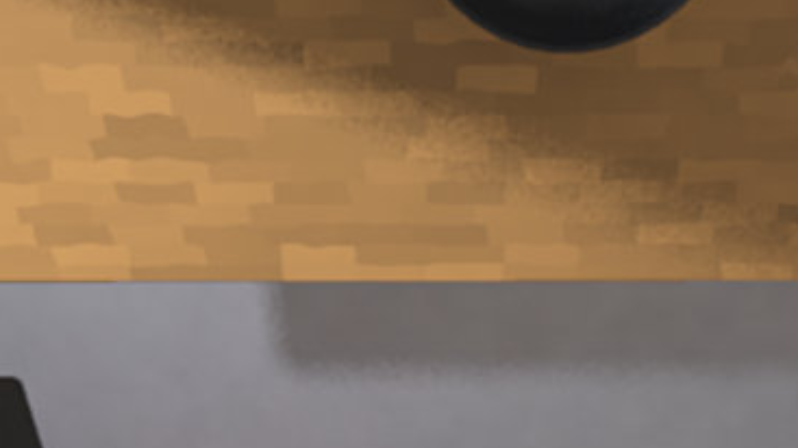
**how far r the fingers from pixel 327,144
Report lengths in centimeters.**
31.6 cm

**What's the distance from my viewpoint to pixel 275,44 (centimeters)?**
38.1 cm

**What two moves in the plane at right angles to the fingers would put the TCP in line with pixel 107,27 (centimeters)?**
left: 18.2 cm; up: 0.1 cm

